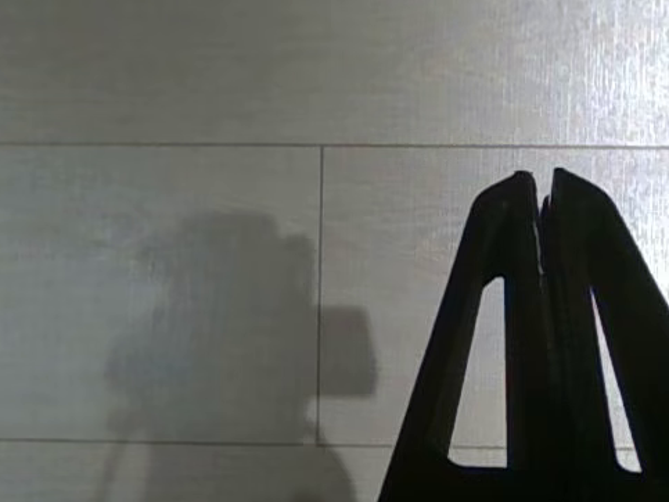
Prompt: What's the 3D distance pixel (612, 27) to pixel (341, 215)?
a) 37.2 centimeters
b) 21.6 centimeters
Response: b

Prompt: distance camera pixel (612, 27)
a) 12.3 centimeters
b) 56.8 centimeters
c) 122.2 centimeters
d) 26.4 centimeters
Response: b

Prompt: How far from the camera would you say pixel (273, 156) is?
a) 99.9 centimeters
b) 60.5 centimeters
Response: b

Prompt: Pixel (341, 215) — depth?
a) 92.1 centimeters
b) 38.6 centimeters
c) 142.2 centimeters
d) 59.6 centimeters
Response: d

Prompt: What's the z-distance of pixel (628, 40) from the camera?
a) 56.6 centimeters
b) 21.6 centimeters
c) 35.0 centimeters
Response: a

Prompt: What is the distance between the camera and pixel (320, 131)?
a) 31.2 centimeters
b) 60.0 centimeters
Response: b

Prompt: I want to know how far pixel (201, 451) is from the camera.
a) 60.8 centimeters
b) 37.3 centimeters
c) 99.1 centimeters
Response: a

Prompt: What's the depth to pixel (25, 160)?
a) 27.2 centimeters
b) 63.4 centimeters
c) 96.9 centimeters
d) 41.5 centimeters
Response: b

